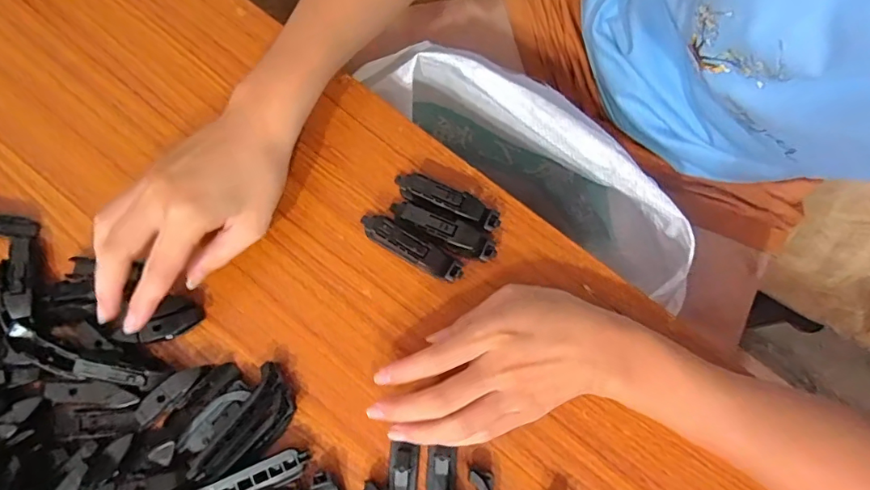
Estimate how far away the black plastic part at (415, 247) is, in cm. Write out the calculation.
Edge pixels: (362, 217), (460, 276)
True size ~ 7.6 cm
Size in pixels = sqrt((460 - 362)**2 + (276 - 217)**2) = 114 px
Focal length ~ 490 px
Depth = focal length * true size / size in pixels = 490 * 7.6 / 114 = 32.7 cm
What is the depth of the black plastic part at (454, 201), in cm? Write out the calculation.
Edge pixels: (396, 178), (500, 220)
True size ~ 7.5 cm
Size in pixels = sqrt((500 - 396)**2 + (220 - 178)**2) = 112 px
Depth = focal length * true size / size in pixels = 490 * 7.5 / 112 = 32.8 cm
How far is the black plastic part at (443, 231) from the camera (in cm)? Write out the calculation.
Edge pixels: (392, 203), (494, 255)
True size ~ 7.6 cm
Size in pixels = sqrt((494 - 392)**2 + (255 - 203)**2) = 114 px
Depth = focal length * true size / size in pixels = 490 * 7.6 / 114 = 32.7 cm
